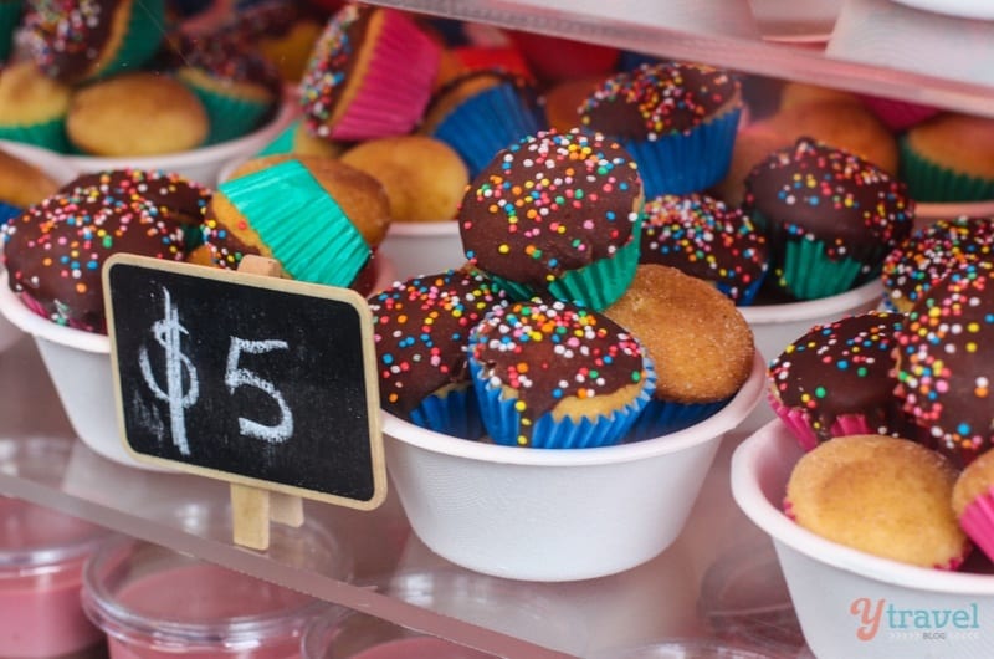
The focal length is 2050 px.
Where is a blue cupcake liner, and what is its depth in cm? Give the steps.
Position in the image: (552, 428)
Edges: (480, 413), (634, 420)
Size in pixels = √((634 − 480)² + (420 − 413)²) = 154 px
Real size ≈ 4.0 cm
Distance = focal length × real size ÷ size in pixels = 2050 × 4.0 ÷ 154 = 53.2 cm
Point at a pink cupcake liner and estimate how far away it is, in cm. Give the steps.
Position in the image: (392, 83)
Edges: (362, 139), (419, 29)
Size in pixels = √((419 − 362)² + (139 − 29)²) = 124 px
Real size ≈ 4.4 cm
Distance = focal length × real size ÷ size in pixels = 2050 × 4.4 ÷ 124 = 72.7 cm
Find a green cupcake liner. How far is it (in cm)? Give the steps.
Position in the image: (587, 279)
Edges: (512, 299), (638, 264)
Size in pixels = √((638 − 512)² + (299 − 264)²) = 131 px
Real size ≈ 3.6 cm
Distance = focal length × real size ÷ size in pixels = 2050 × 3.6 ÷ 131 = 56.3 cm
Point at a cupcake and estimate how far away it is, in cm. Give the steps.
Position in the image: (298, 219)
Edges: (204, 221), (388, 216)
Size in pixels = √((388 − 204)² + (221 − 216)²) = 184 px
Real size ≈ 5.4 cm
Distance = focal length × real size ÷ size in pixels = 2050 × 5.4 ÷ 184 = 60.2 cm
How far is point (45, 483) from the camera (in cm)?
63.0
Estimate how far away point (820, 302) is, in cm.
62.8
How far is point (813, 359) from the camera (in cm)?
54.2
